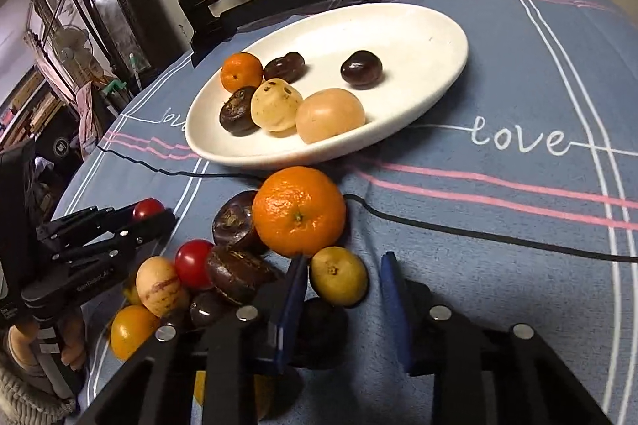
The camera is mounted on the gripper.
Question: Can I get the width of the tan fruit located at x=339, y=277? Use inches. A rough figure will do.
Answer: Something like 1in.

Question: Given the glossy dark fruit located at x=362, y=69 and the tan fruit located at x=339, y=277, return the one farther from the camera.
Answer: The glossy dark fruit is further away.

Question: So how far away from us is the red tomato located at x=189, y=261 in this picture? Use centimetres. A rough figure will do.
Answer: Somewhere near 14cm.

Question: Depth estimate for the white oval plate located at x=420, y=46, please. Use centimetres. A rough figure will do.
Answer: The depth is 23cm.

